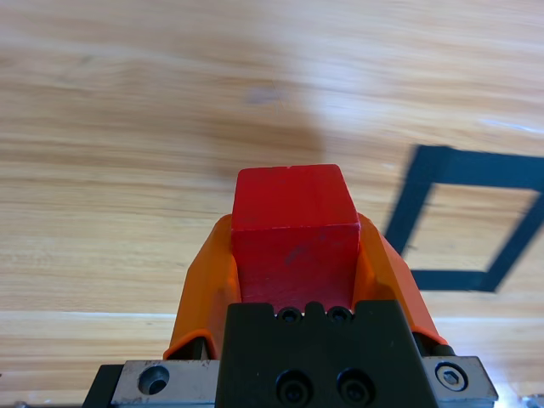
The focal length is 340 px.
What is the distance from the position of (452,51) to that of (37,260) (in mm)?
233

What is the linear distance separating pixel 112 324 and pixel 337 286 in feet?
0.553

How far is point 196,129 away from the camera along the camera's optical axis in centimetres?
15.1

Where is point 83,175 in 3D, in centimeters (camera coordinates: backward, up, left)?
(-15.9, 1.5, 9.0)

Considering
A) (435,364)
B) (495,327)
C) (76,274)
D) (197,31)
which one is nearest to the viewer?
(435,364)

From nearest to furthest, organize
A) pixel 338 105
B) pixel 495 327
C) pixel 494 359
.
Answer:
pixel 338 105 → pixel 495 327 → pixel 494 359

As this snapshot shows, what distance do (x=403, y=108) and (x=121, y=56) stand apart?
0.403 feet

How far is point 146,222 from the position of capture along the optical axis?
0.578 feet

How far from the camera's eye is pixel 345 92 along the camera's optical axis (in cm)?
14.7

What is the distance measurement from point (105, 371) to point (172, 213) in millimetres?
105

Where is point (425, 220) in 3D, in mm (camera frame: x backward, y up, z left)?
(-192, -8, -89)

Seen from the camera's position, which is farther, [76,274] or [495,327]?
[495,327]

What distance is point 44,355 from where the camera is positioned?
0.230m

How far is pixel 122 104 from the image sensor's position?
14.2 cm

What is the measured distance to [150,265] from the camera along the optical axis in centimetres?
19.3

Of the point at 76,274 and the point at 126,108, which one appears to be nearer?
the point at 126,108

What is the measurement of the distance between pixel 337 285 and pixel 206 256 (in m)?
0.047

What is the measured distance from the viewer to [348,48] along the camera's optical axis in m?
0.137

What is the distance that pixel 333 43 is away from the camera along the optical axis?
0.136 metres

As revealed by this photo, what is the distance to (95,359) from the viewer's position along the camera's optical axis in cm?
23.7

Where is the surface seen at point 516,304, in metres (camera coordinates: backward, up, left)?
(-0.243, -0.072, -0.181)
